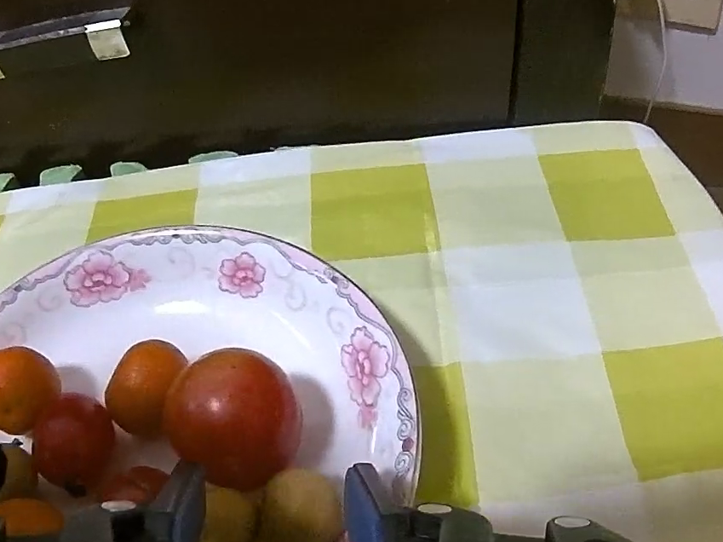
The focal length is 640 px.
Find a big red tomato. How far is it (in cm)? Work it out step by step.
Location: (232, 414)
Endpoints: (192, 363), (277, 474)
Size in the image = sqrt((277 - 192)**2 + (474 - 363)**2) = 140 px
True size ~ 4.1 cm
Depth = focal length * true size / size in the image = 640 * 4.1 / 140 = 18.7 cm
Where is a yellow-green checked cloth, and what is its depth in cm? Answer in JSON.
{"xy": [607, 284], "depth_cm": 23.3}
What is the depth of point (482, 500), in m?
0.192
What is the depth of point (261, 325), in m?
0.235
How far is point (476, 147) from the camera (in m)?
0.289
